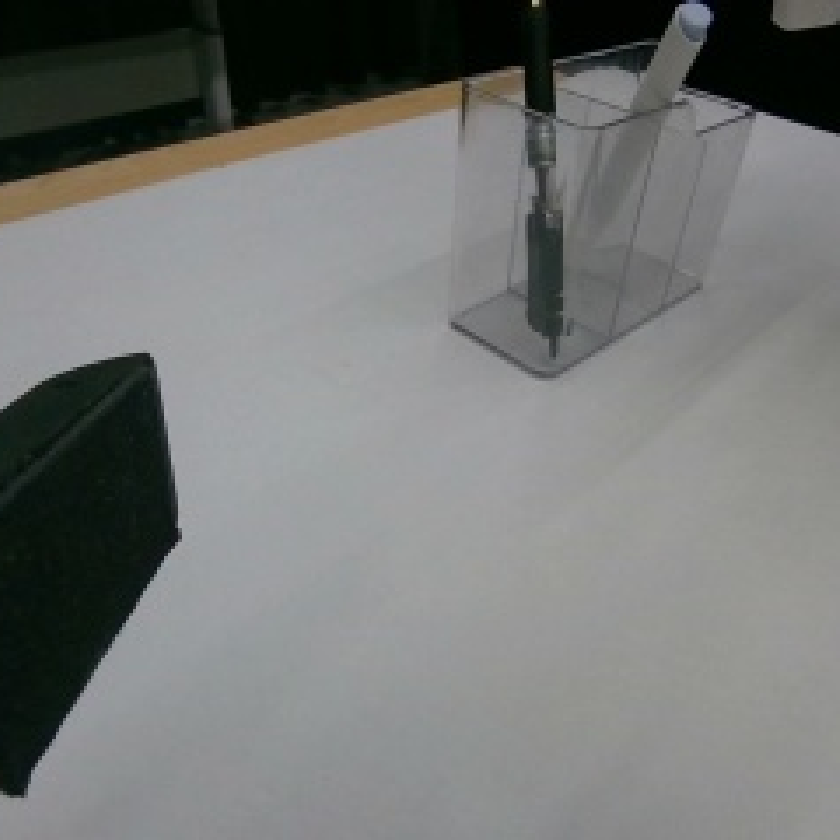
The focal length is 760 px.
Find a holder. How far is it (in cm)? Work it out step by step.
Location: (635, 264)
Endpoints: (595, 350), (609, 50)
Apparent size = √((609 − 595)² + (350 − 50)²) = 300 px
Real size ≈ 13.4 cm
Depth = focal length × real size ÷ apparent size = 760 × 13.4 ÷ 300 = 33.9 cm
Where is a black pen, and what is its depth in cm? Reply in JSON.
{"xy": [537, 225], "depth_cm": 27.5}
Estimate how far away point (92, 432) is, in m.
0.072
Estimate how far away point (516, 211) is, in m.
0.279
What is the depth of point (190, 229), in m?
0.394
